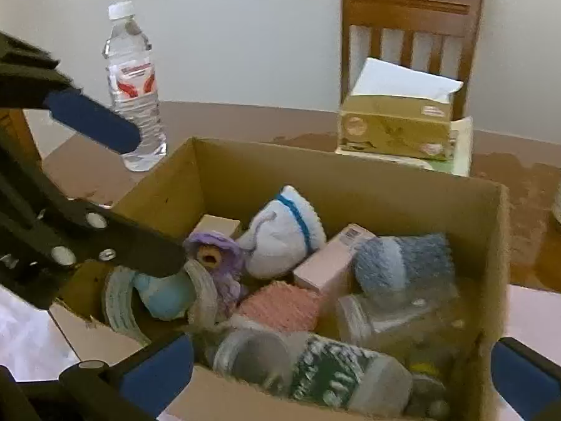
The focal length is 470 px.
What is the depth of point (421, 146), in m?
0.54
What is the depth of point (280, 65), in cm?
136.9
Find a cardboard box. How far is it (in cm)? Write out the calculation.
Position in the image: (385, 124)
Edge pixels: (338, 119), (450, 131)
Size in pixels = √((450 − 338)² + (131 − 119)²) = 113 px
Real size ≈ 13.2 cm
Depth = focal length × real size / size in pixels = 470 × 13.2 / 113 = 54.9 cm
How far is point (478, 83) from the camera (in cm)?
125.0
